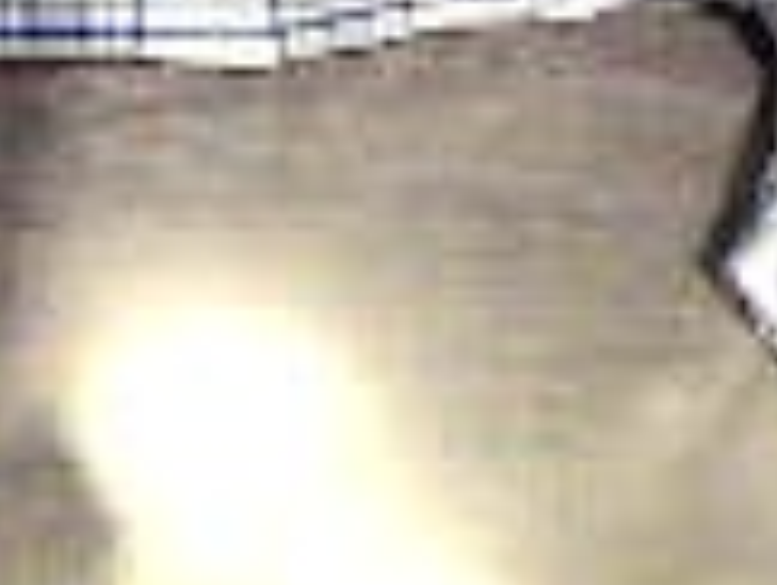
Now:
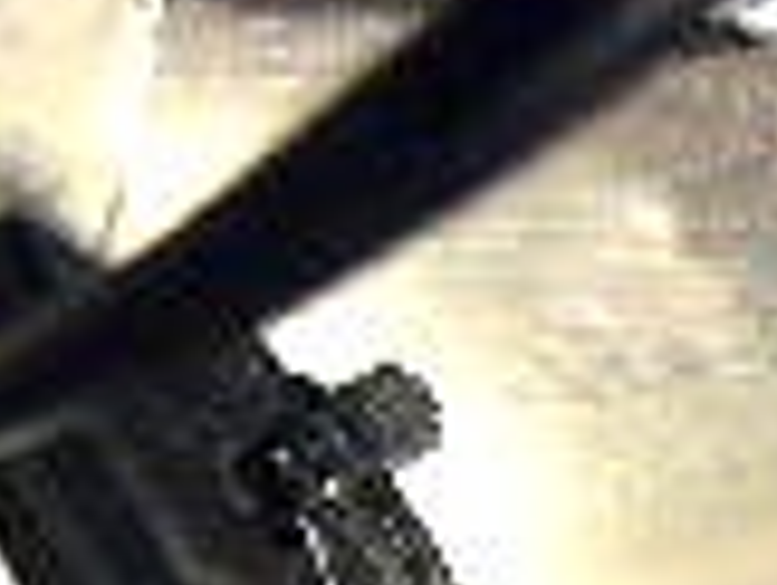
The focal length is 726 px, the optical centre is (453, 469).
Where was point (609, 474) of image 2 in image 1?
[569, 519]
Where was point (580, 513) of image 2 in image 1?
[546, 553]
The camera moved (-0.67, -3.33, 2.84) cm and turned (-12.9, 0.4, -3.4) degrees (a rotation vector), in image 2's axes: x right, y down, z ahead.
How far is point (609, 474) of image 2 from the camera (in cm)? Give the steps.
In image 1: (569, 519)
Lens distortion: small
With the camera's turn undone = (569, 519) rotated by (12.9, -0.4, 3.4) degrees = (566, 361)
Parallax in y = 361 - 474 = -113 px
Pixels from centre = 361 - 469 = -108 px
Depth = (focal length * move down - pixels from centre * move ahead) / parallax = (726 * (-3.33) - (-108) * 2.84) / (-113) = (-2417.58 - (-306.72)) / (-113) = -2110.86 / (-113) = 18.7 cm
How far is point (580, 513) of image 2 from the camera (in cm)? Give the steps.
In image 1: (546, 553)
Lens distortion: small
With the camera's turn undone = (546, 553) rotated by (12.9, -0.4, 3.4) degrees = (540, 394)
Parallax in y = 394 - 513 = -119 px
Pixels from centre = 394 - 469 = -75 px
Depth = (focal length * move down - pixels from centre * move ahead) / parallax = (726 * (-3.33) - (-75) * 2.84) / (-119) = (-2417.58 - (-213)) / (-119) = -2204.58 / (-119) = 18.5 cm
